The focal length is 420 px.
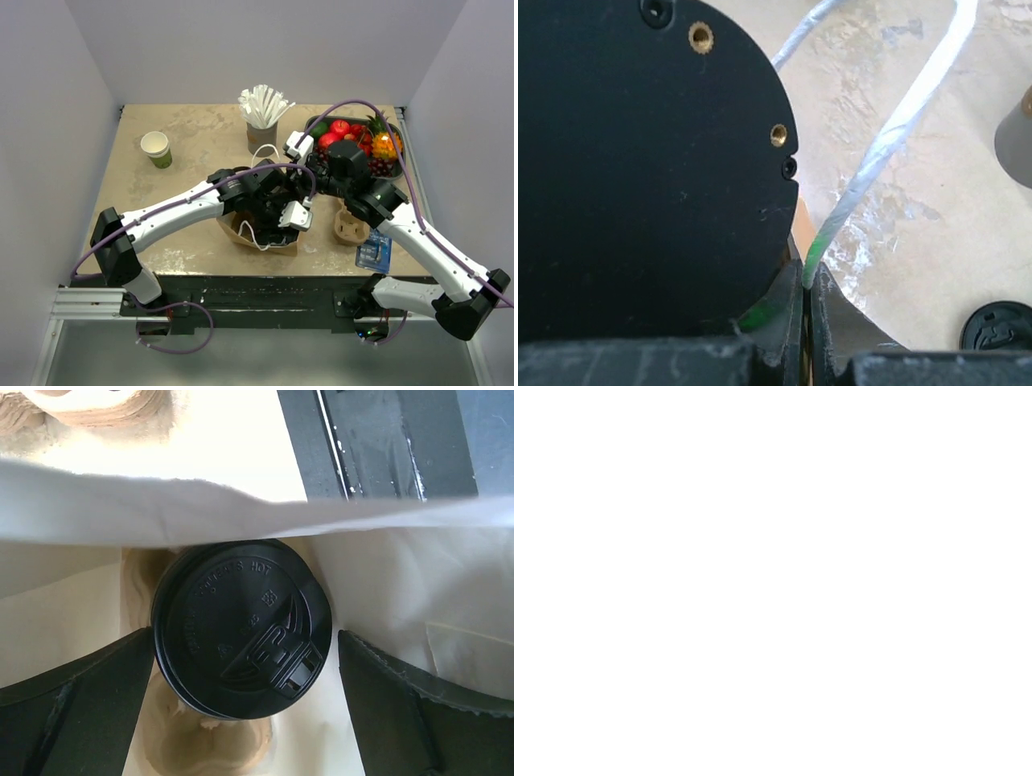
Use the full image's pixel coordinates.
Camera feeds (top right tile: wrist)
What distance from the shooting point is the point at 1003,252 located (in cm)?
42.2

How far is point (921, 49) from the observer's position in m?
0.519

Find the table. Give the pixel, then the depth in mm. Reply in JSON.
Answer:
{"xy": [931, 233], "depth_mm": 435}

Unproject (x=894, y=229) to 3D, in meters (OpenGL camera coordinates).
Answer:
(0.128, -0.039, -0.440)

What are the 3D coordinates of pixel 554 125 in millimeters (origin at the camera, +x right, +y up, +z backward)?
(-38, 12, -77)

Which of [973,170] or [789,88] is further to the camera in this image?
[789,88]

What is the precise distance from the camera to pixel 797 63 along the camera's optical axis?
522 millimetres

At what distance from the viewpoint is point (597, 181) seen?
83 millimetres

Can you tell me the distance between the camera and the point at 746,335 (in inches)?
3.23

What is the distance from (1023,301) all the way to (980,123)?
208mm

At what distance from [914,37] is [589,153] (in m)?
0.525

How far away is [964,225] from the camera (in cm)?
43.6

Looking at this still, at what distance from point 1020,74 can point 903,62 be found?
145 millimetres

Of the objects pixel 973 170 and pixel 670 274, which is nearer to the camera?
pixel 670 274

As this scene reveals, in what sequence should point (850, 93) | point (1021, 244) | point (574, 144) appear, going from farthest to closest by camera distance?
point (850, 93), point (1021, 244), point (574, 144)

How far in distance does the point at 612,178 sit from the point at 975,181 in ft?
1.472

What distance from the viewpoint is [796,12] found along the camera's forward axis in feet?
1.807

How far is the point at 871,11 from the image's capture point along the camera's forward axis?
1.785 ft
